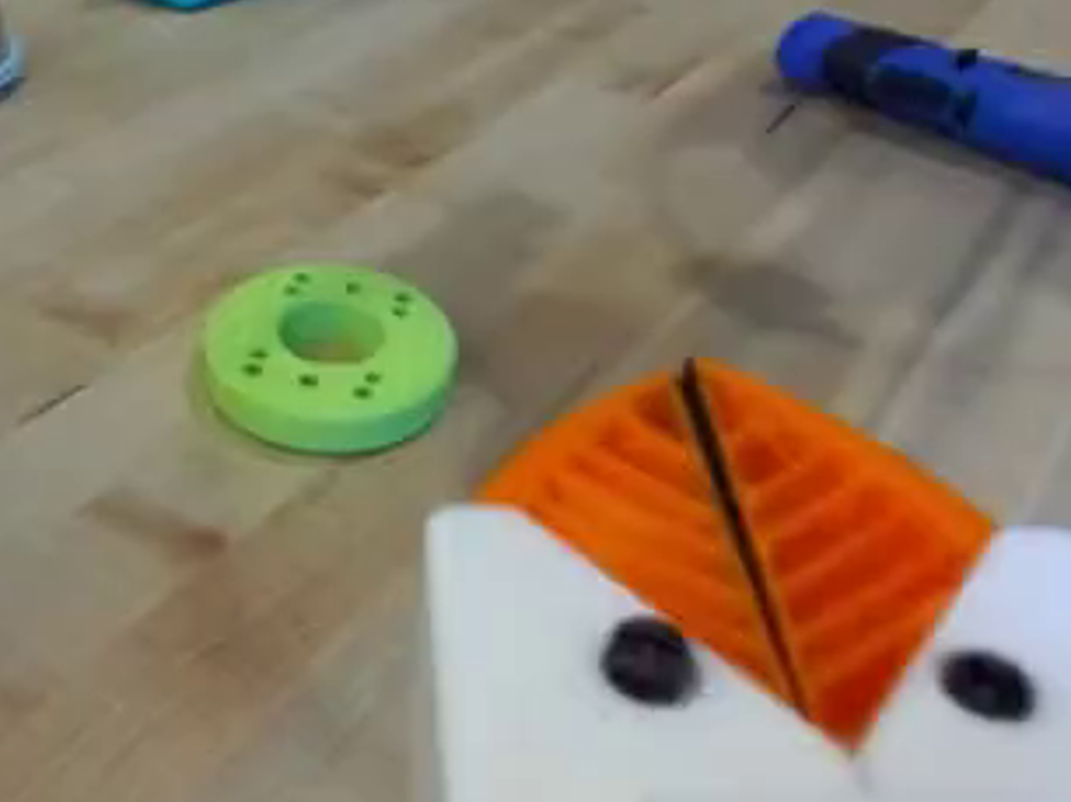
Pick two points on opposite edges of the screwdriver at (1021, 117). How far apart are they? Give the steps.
Actual span ≈ 4.2 cm
Opposite edges: (1007, 160), (1037, 71)
Span in pixels = √((1037 - 1007)² + (160 - 71)²) = 94 px
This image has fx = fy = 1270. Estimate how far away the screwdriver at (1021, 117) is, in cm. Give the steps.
Depth = focal length · actual span / span in pixels = 1270 · 4.2 / 94 = 56.7 cm
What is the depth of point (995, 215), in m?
0.579
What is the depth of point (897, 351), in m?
0.490
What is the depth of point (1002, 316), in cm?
51.5
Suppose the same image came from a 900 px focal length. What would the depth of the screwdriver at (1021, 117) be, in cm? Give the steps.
Depth = focal length · actual span / span in pixels = 900 · 4.2 / 94 = 40.2 cm
